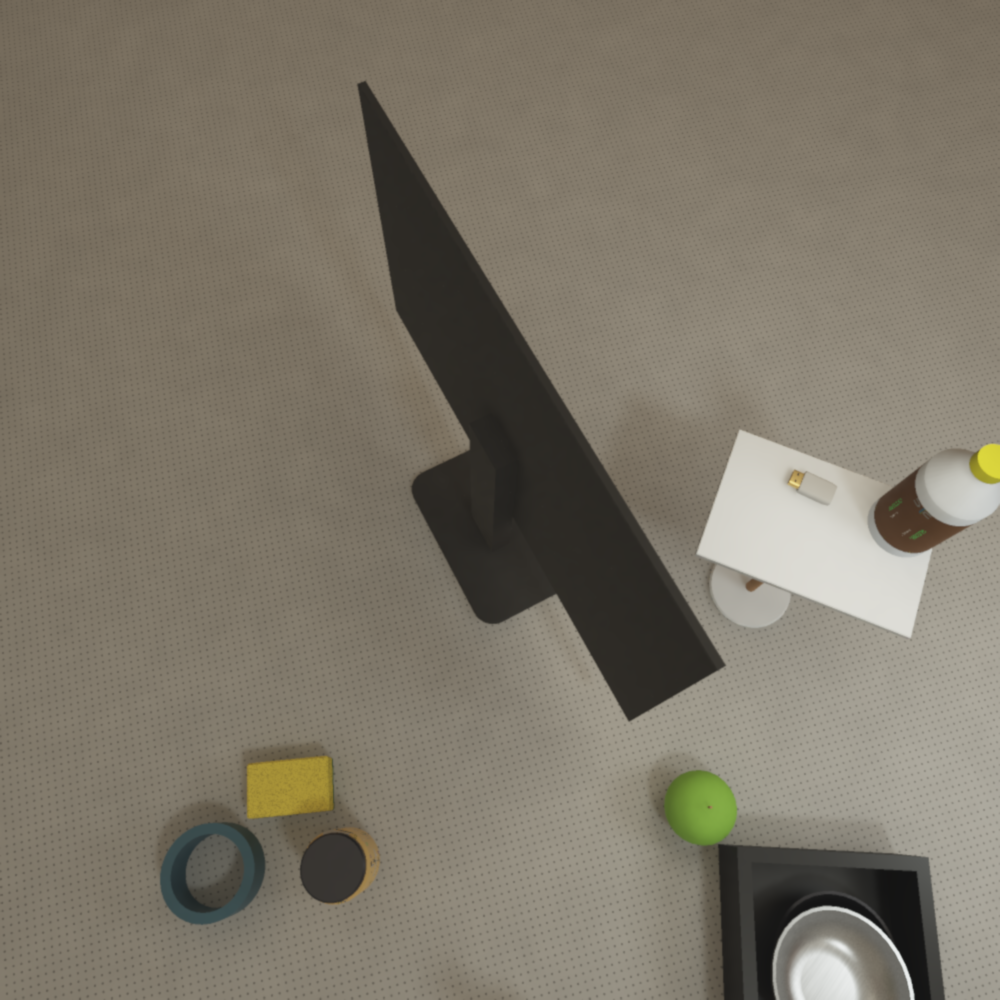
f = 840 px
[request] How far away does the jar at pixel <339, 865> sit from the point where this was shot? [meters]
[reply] 0.825
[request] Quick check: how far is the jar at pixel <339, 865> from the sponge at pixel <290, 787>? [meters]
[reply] 0.125
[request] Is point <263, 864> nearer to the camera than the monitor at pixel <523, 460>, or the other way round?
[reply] monitor at pixel <523, 460>
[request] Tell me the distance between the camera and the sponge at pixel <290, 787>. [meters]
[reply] 0.917
